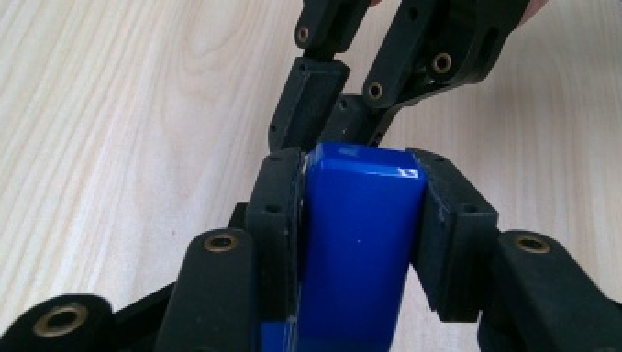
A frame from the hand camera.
Which is nearer to us in this shot, the blue top cover located at (360, 239) or pixel (476, 70)? Answer in JSON.
Answer:
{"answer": "blue top cover located at (360, 239)"}
Where along the depth axis is pixel (147, 248), counting from the camera? (in inches) Answer in JSON.
Answer:
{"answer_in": 7}
Is pixel (182, 231) nearer to the point the photo was taken from than pixel (518, 261)? Answer in JSON.
Answer:
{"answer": false}
